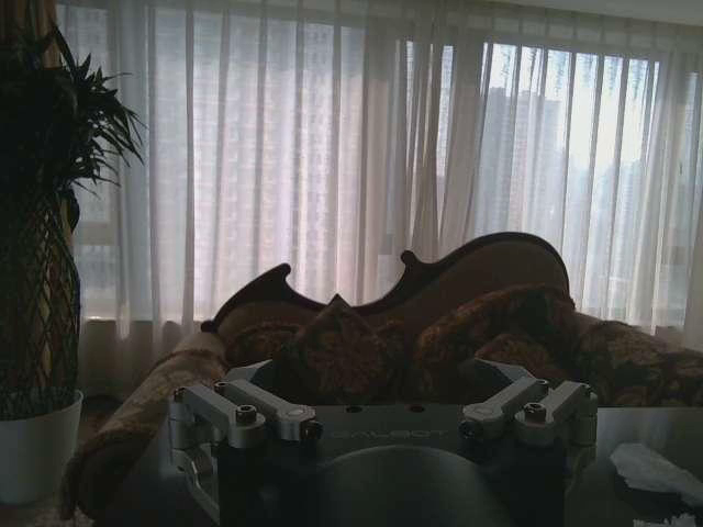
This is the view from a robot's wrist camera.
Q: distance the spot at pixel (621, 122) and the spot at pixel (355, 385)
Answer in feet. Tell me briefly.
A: Close to 8.1 ft.
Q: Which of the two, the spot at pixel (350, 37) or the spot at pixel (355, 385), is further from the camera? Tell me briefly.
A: The spot at pixel (350, 37) is the more distant one.
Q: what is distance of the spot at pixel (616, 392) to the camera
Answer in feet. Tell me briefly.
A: Roughly 4.9 ft.
